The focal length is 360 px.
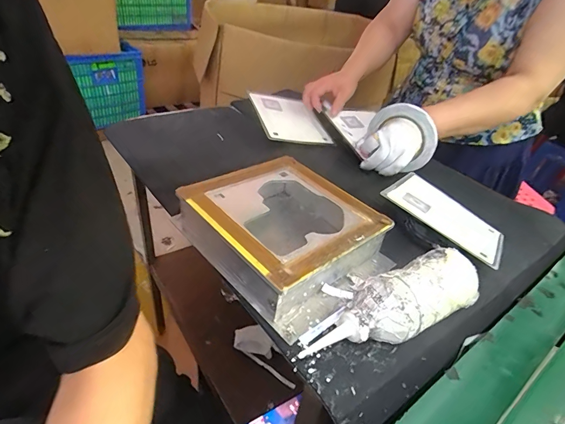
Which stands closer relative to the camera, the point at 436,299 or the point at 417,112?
the point at 436,299

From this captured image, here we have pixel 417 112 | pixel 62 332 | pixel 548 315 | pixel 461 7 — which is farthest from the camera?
pixel 461 7

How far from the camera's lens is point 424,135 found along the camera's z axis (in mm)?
595

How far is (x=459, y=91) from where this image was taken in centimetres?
74.2

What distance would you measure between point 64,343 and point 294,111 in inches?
24.85

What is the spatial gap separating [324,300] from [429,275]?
4.73 inches

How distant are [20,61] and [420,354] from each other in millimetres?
414

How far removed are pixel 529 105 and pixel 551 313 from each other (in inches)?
15.39

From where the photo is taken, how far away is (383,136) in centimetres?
60.6

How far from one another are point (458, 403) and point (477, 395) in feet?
0.073

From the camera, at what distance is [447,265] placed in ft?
1.292

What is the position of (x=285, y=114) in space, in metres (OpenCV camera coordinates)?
(0.006, -0.201, 0.739)

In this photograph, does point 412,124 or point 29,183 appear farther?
point 412,124

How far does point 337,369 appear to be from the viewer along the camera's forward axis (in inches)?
13.93

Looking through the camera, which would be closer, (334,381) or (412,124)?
(334,381)

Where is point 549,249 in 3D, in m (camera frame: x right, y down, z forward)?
(0.402, 0.057, 0.540)

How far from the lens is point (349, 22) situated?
1.262 meters

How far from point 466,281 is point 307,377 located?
201 millimetres

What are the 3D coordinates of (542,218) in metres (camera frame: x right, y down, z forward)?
(0.444, 0.011, 0.611)

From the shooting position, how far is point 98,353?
25.1cm

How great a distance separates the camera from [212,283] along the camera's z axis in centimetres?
91.1

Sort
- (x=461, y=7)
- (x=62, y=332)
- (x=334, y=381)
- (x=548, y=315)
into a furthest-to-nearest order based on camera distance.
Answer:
(x=461, y=7) → (x=548, y=315) → (x=334, y=381) → (x=62, y=332)

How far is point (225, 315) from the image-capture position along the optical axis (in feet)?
2.816
